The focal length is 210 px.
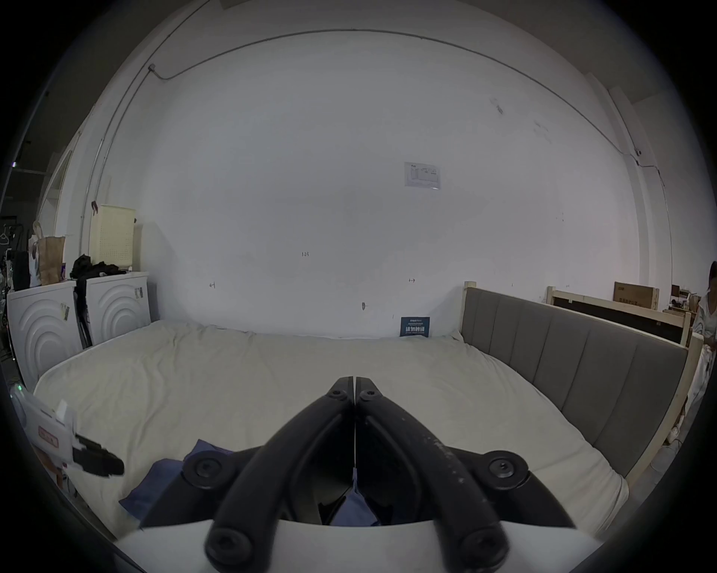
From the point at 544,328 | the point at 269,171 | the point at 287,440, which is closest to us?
the point at 287,440

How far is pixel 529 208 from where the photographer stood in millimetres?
1150

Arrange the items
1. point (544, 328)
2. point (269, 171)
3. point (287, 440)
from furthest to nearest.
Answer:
1. point (269, 171)
2. point (544, 328)
3. point (287, 440)

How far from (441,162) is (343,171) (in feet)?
2.03

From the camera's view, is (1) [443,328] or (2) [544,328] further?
(1) [443,328]

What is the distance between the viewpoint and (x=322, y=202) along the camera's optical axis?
3.728 ft

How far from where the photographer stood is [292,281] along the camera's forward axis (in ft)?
3.86

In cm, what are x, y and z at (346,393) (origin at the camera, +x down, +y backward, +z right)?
(5.0, -9.1, -0.6)

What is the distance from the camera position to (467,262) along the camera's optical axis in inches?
46.69

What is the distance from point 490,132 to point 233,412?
207.8 cm

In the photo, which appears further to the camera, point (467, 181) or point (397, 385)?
point (467, 181)

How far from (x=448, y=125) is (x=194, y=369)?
193.6 cm

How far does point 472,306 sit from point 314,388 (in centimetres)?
86.8

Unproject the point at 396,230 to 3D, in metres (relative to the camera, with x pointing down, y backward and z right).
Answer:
(-0.320, -1.161, 0.213)

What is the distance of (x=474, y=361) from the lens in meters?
0.78

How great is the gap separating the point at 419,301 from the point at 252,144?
4.859ft

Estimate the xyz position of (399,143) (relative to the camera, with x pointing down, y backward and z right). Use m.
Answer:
(-0.888, -1.101, 0.248)

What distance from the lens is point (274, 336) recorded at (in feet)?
3.55

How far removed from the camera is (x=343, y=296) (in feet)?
3.91

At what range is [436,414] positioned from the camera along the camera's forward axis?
492 millimetres

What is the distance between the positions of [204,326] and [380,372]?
3.998ft

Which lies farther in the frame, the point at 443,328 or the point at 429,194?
the point at 443,328

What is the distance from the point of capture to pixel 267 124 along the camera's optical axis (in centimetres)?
106.1
